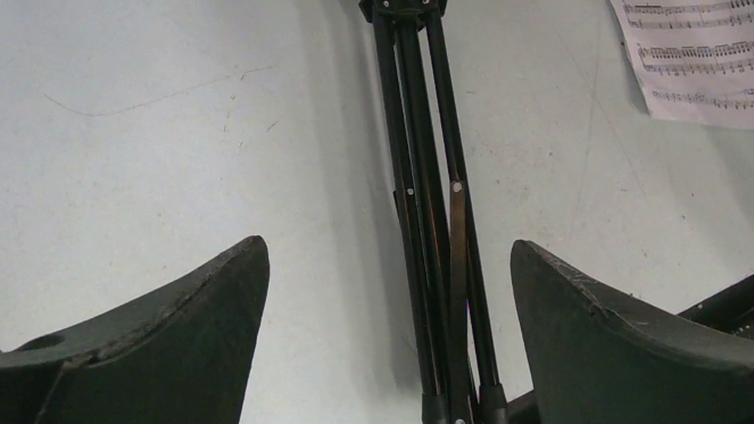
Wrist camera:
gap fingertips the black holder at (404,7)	0.275 metres
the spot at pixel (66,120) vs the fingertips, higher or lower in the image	higher
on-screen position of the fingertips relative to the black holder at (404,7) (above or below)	below
